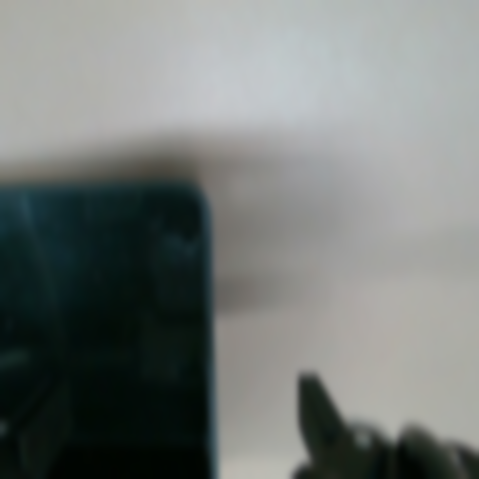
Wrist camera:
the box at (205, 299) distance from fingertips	11 centimetres.
